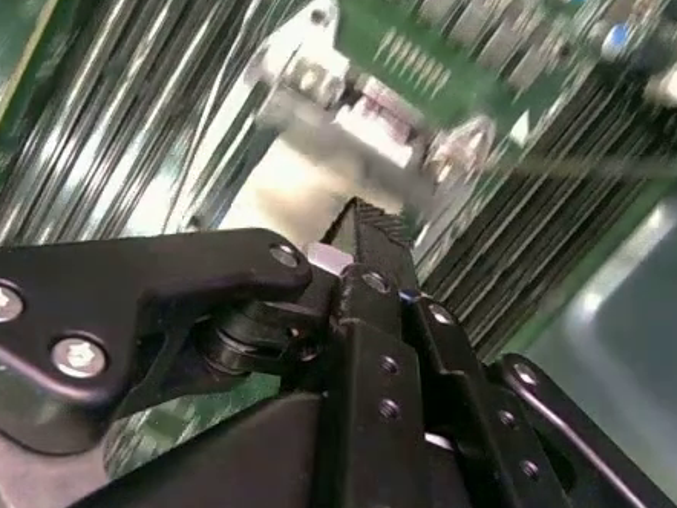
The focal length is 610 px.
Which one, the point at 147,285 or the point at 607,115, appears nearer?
the point at 147,285

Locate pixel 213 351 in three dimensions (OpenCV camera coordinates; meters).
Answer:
(-0.023, 0.018, 0.111)

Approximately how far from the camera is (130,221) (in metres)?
0.179

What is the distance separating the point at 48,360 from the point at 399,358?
0.053 metres

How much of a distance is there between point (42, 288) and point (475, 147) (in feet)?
0.444

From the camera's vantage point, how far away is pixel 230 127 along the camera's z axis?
0.560 feet

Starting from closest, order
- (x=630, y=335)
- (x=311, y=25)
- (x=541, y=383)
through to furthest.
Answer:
(x=541, y=383) < (x=311, y=25) < (x=630, y=335)

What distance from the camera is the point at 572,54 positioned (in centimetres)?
17.4

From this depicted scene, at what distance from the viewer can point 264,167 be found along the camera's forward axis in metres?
0.172

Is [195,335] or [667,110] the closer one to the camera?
[195,335]

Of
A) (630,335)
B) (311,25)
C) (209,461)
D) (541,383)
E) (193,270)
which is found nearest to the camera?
(209,461)

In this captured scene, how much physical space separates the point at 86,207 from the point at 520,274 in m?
0.137

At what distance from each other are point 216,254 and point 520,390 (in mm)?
63

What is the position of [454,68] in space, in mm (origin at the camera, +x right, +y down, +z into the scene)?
(32, -52, 172)

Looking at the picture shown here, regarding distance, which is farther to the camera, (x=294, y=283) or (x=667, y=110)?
(x=667, y=110)

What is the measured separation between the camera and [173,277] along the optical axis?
0.307 feet

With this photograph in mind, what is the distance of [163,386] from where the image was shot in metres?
0.105

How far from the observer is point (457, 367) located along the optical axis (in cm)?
11.3

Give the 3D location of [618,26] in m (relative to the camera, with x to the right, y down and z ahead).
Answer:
(0.077, -0.063, 0.169)

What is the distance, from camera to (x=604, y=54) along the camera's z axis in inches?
6.71

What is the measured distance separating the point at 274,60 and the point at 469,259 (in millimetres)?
86

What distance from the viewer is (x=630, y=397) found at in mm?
171

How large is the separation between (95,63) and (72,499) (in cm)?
12.7
